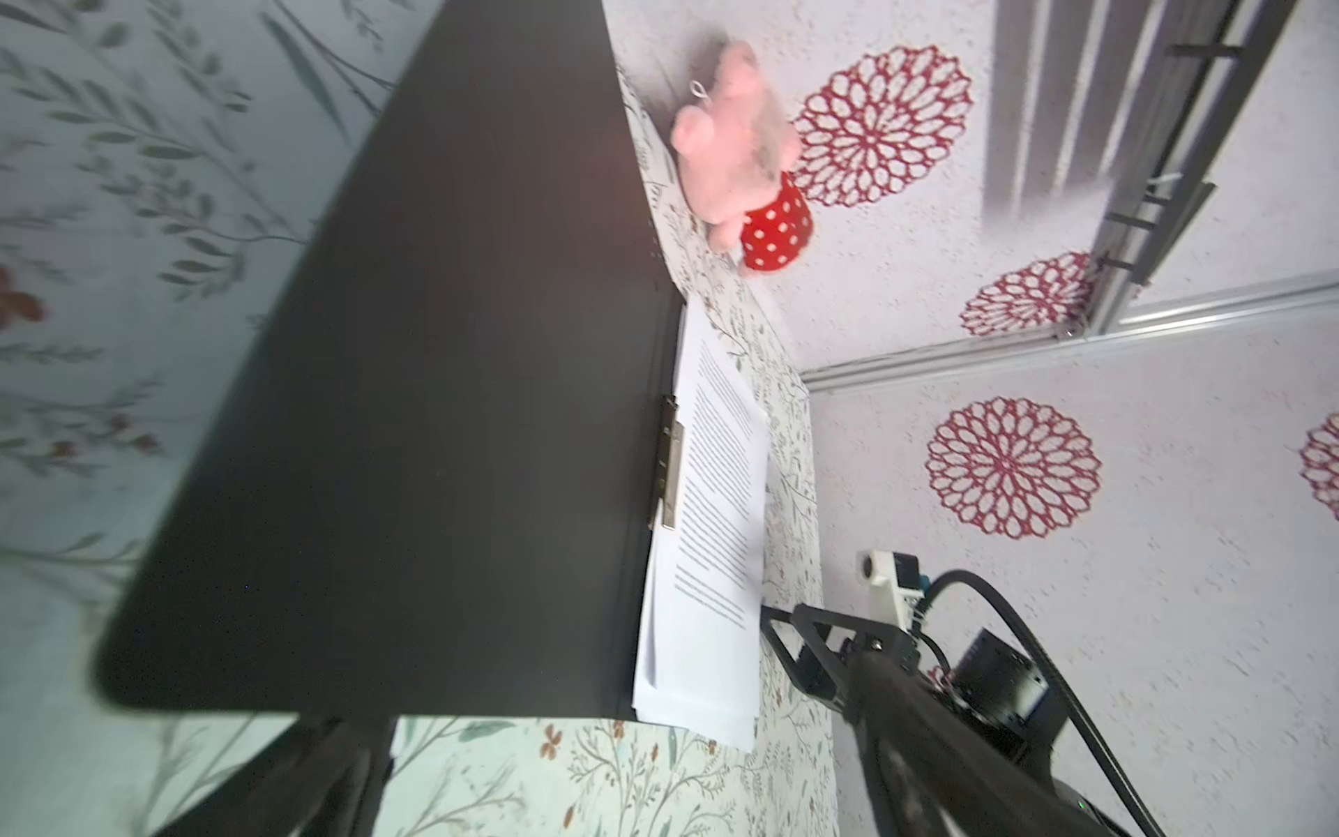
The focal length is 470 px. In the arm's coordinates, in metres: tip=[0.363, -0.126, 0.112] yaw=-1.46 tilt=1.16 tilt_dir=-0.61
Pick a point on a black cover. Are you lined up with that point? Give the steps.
Black cover: pixel (397, 556)
Where the gripper would land if lowered vertically: (348, 644)
Error right in the picture ≈ 0.013 m
Error up in the picture ≈ 0.025 m
Picture right, in the arm's axes = (cos(yaw), sin(yaw)) = (cos(-1.46), sin(-1.46)) = (0.111, -0.994)
Picture up, in the arm's axes = (-sin(yaw), cos(yaw)) = (0.994, 0.111)
Move = error right × picture right + error up × picture up = 0.013 × (0.111, -0.994) + 0.025 × (0.994, 0.111) = (0.026, -0.010) m
Target = tip + move = (0.363, -0.126) + (0.026, -0.010) = (0.389, -0.136) m
Distance to move = √(0.026² + (-0.010)²) = 0.028 m
Lined up (within 0.02 m)? 0.028 ≥ 0.02, so no
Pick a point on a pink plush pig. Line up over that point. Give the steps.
Pink plush pig: pixel (736, 141)
Where the gripper would land if lowered vertically: (348, 644)
Error right in the picture ≈ 0.231 m
Error up in the picture ≈ 0.348 m
Picture right, in the arm's axes = (cos(yaw), sin(yaw)) = (cos(-1.46), sin(-1.46)) = (0.111, -0.994)
Picture up, in the arm's axes = (-sin(yaw), cos(yaw)) = (0.994, 0.111)
Move = error right × picture right + error up × picture up = 0.231 × (0.111, -0.994) + 0.348 × (0.994, 0.111) = (0.372, -0.191) m
Target = tip + move = (0.363, -0.126) + (0.372, -0.191) = (0.735, -0.317) m
Distance to move = √(0.372² + (-0.191)²) = 0.418 m
Lined up already (within 0.02 m)? 0.418 ≥ 0.02, so no
